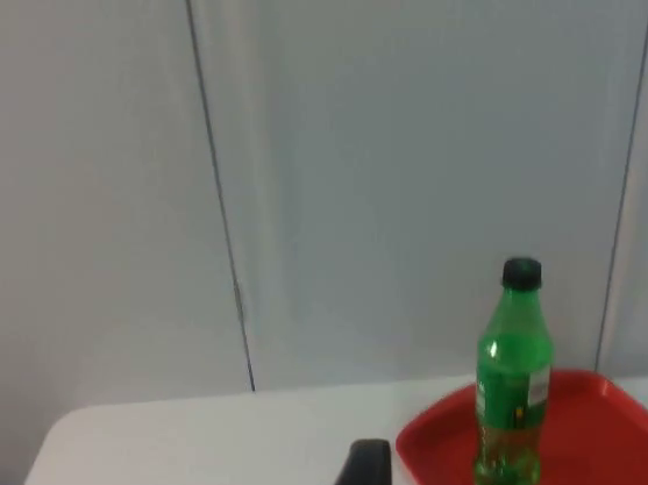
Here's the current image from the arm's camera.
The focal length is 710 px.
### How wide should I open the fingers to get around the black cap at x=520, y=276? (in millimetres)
27mm

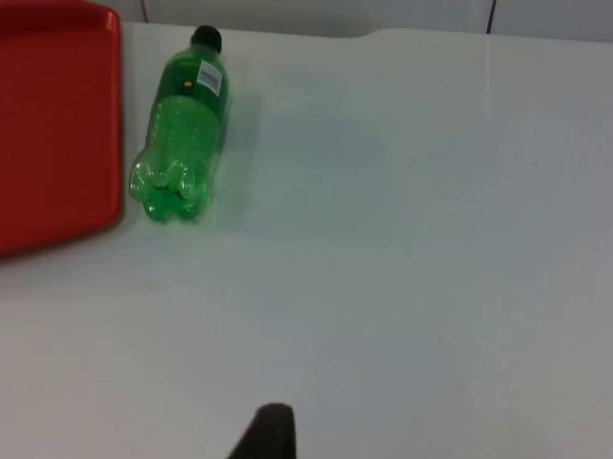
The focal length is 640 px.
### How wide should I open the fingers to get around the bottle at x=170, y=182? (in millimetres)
59mm

